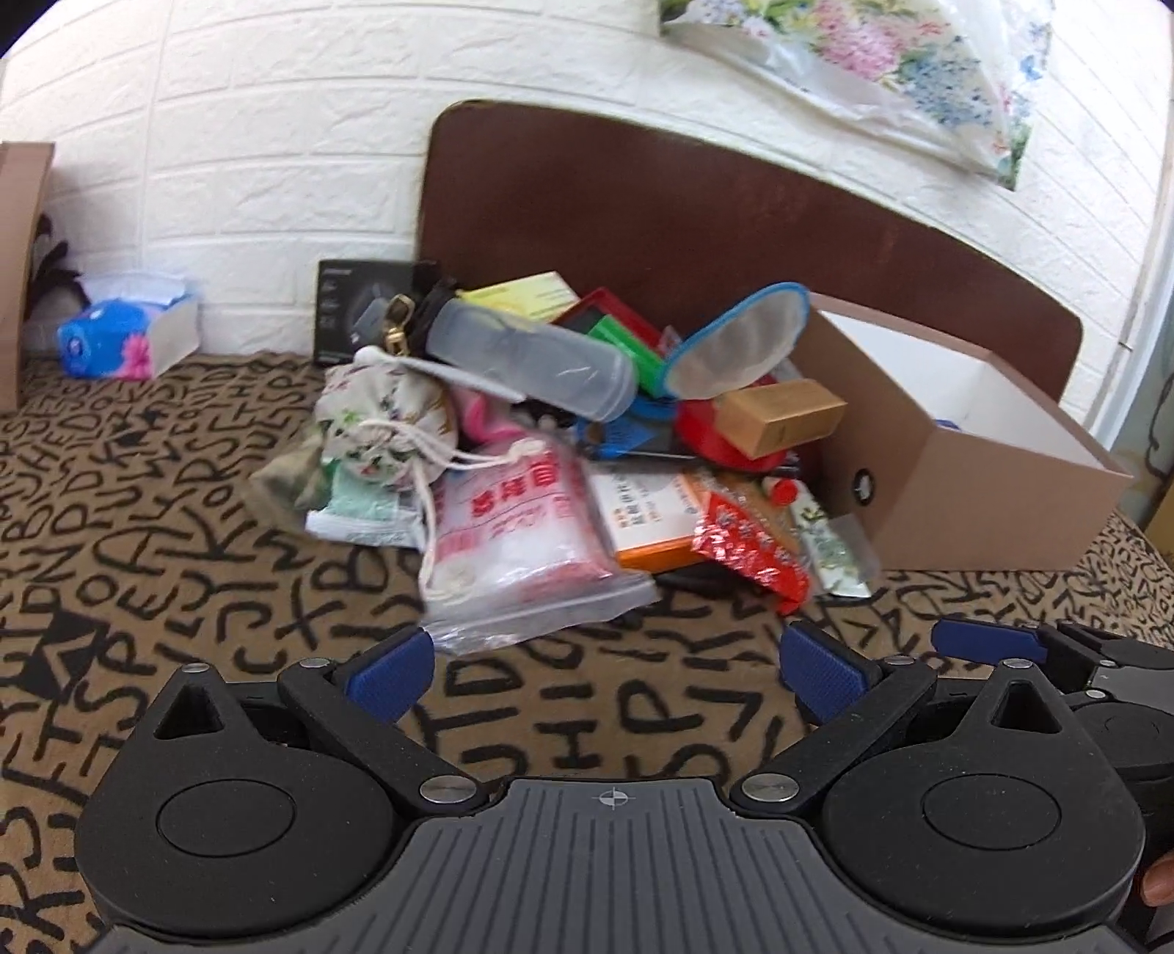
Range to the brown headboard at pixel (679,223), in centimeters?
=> 45 cm
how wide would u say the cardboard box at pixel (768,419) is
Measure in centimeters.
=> 4 cm
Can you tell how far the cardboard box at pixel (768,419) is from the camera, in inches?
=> 11 in
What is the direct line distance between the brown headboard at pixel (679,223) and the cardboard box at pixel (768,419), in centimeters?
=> 28 cm
